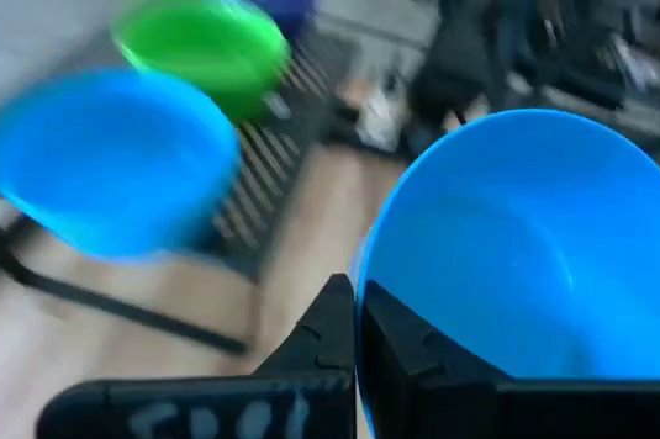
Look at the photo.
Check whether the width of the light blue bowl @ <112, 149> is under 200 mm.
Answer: yep
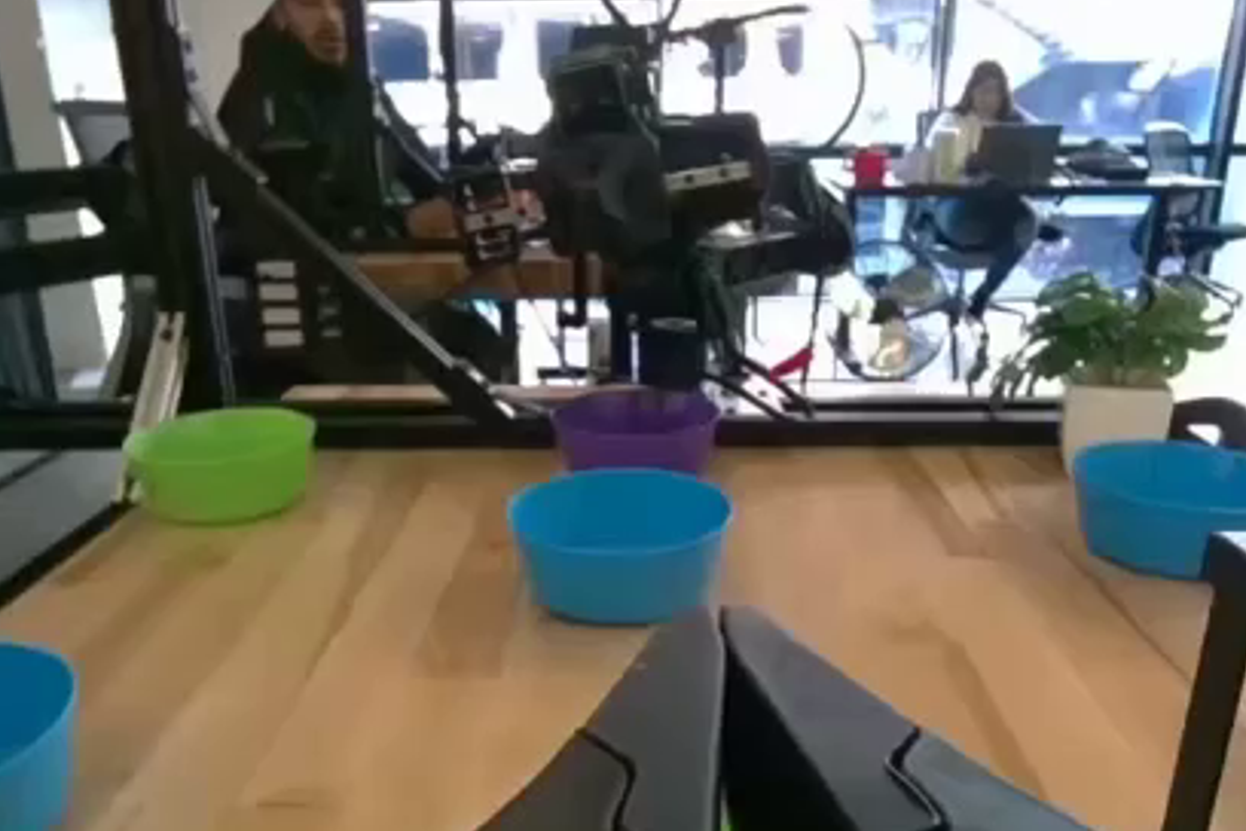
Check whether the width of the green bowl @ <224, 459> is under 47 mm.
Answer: nope
